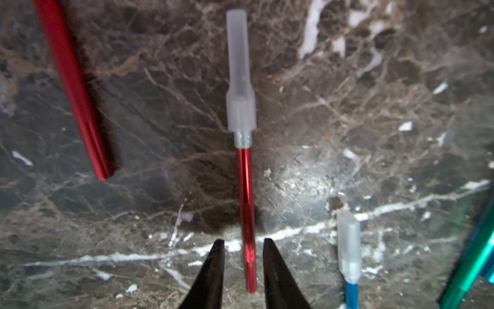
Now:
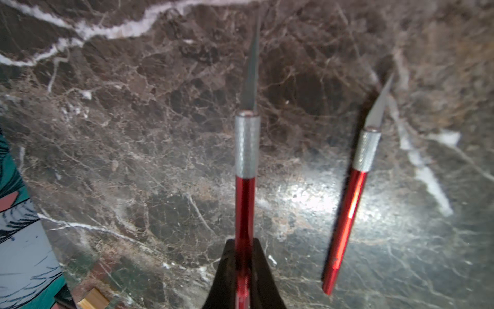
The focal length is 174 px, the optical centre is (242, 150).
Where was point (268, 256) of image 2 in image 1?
[13, 152]
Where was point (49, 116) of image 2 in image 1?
out of view
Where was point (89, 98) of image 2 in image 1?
out of view
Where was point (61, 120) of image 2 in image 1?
out of view
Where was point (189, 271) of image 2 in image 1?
out of view
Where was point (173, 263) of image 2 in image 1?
out of view
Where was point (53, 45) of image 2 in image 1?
out of view
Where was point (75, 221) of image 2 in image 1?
out of view
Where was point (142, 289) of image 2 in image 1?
out of view
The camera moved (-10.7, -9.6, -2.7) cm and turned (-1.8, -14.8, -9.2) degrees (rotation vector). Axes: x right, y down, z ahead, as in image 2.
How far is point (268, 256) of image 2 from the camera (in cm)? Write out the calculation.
Same point in image 1: (13, 152)
Lens distortion: small, but non-square pixels can throw off triangulation
Depth ≈ 13.7 cm
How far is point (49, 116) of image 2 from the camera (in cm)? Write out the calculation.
Same point in image 1: out of view, so can't triangulate
Depth ≈ 15.1 cm
